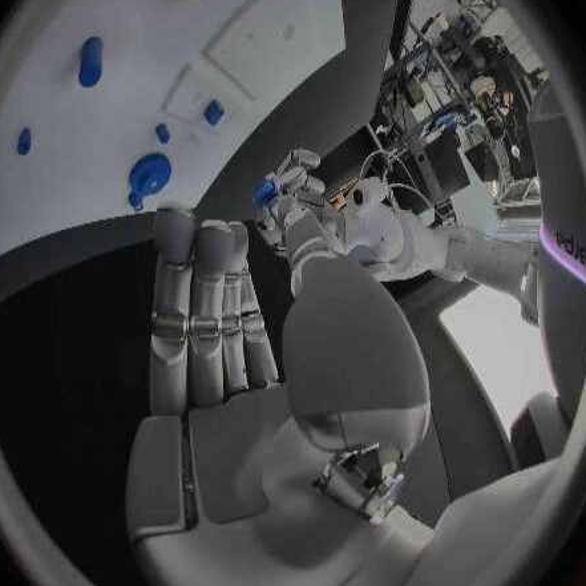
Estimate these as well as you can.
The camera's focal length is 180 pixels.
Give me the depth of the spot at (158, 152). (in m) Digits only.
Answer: 0.159
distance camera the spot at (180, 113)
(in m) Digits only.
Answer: 0.134
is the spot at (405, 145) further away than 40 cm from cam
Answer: Yes
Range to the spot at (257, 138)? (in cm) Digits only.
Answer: 29.0
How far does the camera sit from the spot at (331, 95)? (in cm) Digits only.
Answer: 28.1
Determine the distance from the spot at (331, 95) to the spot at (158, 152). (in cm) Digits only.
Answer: 34.1
